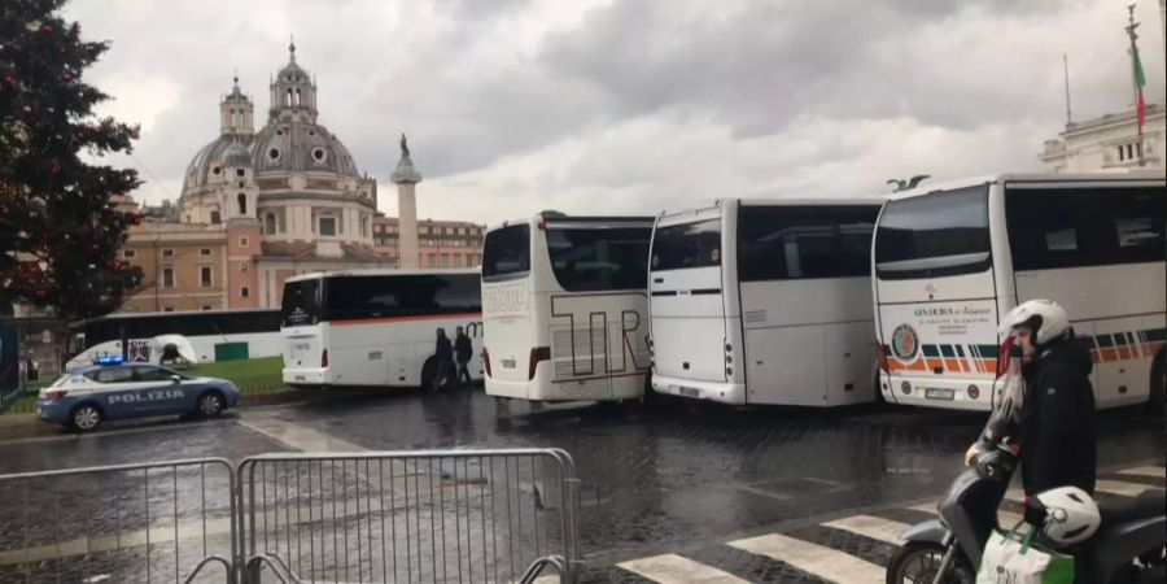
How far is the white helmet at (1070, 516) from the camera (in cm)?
400.8
